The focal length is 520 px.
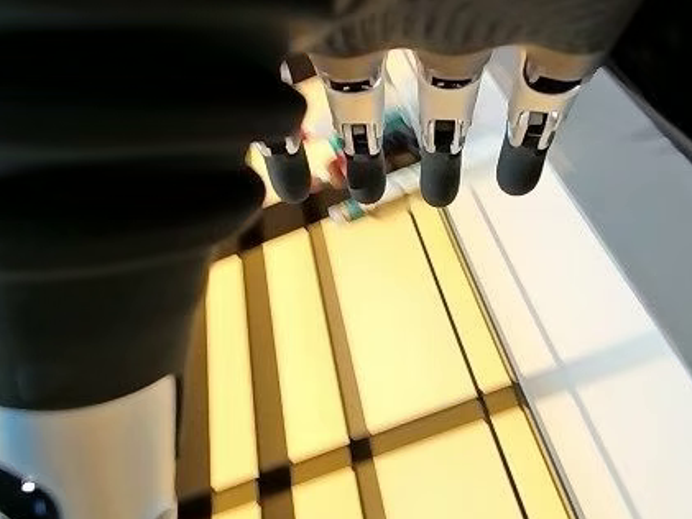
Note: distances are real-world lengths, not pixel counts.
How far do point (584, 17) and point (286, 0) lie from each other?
0.049 m

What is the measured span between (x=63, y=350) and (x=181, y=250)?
0.019 metres

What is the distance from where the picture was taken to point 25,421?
0.068 metres

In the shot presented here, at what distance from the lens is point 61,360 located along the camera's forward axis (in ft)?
0.215

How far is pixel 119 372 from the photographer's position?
0.229ft

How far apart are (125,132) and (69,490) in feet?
0.169

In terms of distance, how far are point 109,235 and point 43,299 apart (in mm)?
11

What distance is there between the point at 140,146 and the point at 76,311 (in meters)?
0.021

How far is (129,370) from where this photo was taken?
7.1 centimetres

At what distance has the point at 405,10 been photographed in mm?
77

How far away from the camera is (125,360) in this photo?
70 millimetres

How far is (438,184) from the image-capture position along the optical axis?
19.4 centimetres

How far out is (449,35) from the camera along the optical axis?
0.084m

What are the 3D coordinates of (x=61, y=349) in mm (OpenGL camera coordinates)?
(-35, -11, -65)

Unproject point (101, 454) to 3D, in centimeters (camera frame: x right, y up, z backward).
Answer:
(-3.5, -2.8, -7.3)

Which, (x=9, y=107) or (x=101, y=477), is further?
(x=101, y=477)

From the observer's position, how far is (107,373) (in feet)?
0.227

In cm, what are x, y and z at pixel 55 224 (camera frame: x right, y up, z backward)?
(-3.0, 0.3, -5.7)
